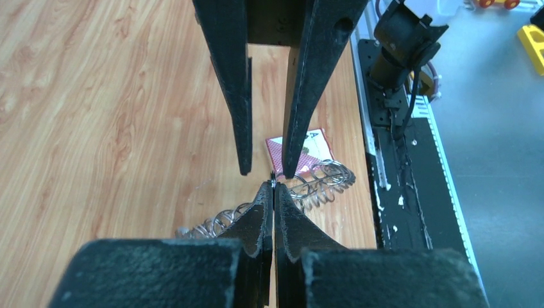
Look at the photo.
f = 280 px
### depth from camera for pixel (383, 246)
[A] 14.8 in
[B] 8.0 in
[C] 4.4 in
[A] 14.8 in

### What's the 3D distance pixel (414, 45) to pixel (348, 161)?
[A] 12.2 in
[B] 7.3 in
[B] 7.3 in

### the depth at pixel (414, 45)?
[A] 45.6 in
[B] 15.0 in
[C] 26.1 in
[B] 15.0 in

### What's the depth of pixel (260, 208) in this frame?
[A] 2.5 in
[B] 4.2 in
[B] 4.2 in

